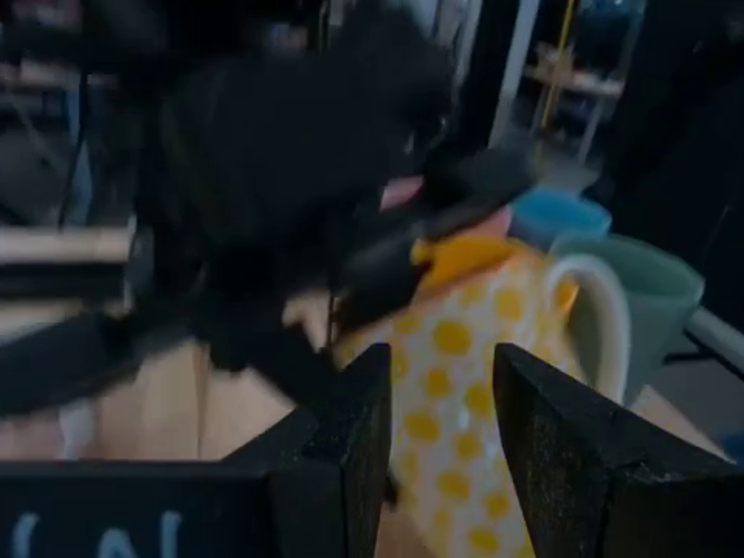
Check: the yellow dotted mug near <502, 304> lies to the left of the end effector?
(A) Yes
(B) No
B
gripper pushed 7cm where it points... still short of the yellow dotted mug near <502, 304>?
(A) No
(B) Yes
A
